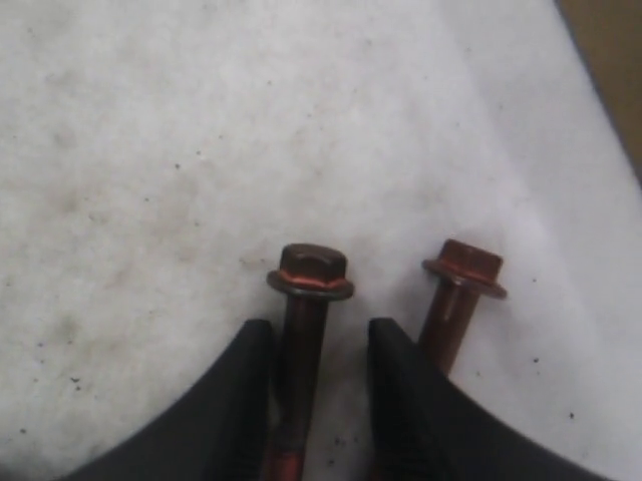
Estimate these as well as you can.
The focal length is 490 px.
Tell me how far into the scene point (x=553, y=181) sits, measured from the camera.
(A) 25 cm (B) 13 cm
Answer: B
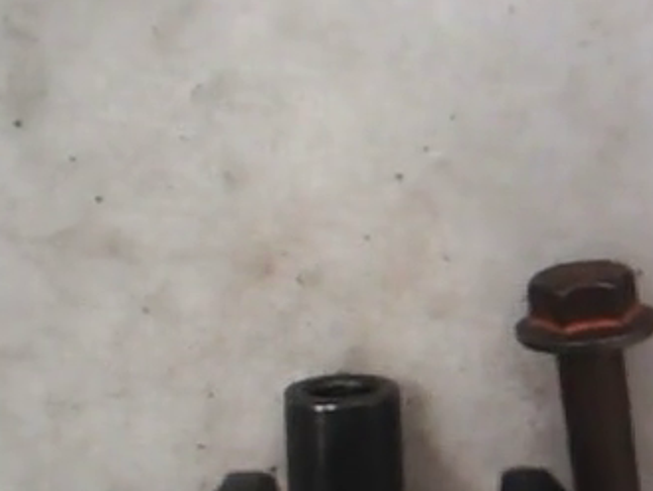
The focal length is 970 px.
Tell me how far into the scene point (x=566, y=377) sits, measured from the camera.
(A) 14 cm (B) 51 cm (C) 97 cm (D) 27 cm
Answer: A
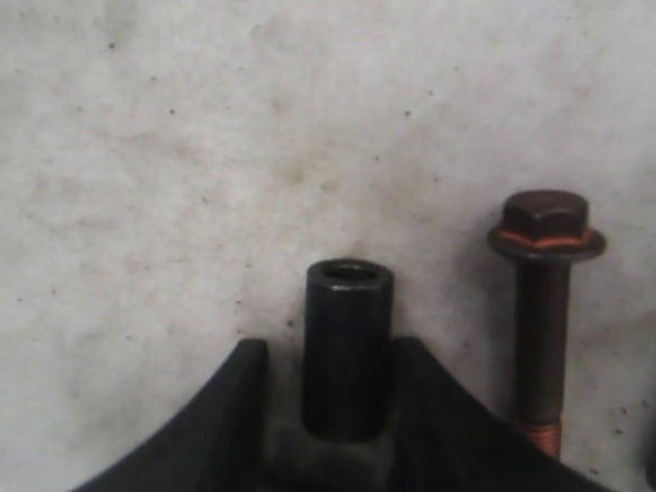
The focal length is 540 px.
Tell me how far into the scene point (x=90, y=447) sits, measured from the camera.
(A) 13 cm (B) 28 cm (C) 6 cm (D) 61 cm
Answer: A
